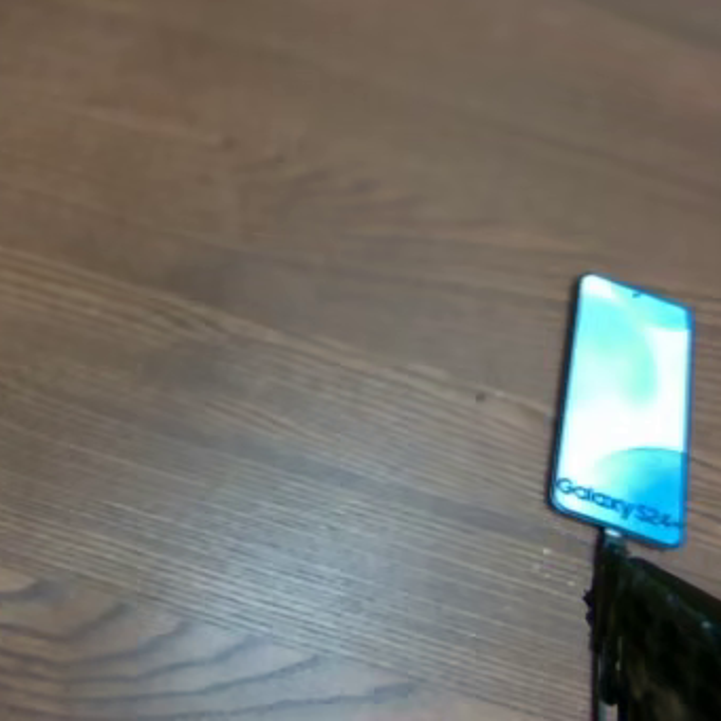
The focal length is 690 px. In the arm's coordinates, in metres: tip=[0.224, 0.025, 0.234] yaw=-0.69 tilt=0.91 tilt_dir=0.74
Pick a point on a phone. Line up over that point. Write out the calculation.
Phone: pixel (618, 476)
Spot straight below the gripper: (177, 642)
Gap right in the image: about 0.233 m
Gap up in the image: about 0.084 m
Image right, in the arm's axes = (cos(yaw), sin(yaw)) = (cos(-0.69), sin(-0.69)) = (0.771, -0.637)
Image up, in the arm's axes = (-sin(yaw), cos(yaw)) = (0.637, 0.771)
Move = gap right * image right + gap up * image up = 0.233 * (0.771, -0.637) + 0.084 * (0.637, 0.771) = (0.233, -0.084) m
Goal = tip + move = (0.224, 0.025) + (0.233, -0.084) = (0.457, -0.059) m
Length of the move = sqrt(0.233^2 + (-0.084)^2) = 0.248 m
Lined up to begin with (within 0.02 m)? 0.248 >= 0.02, so no
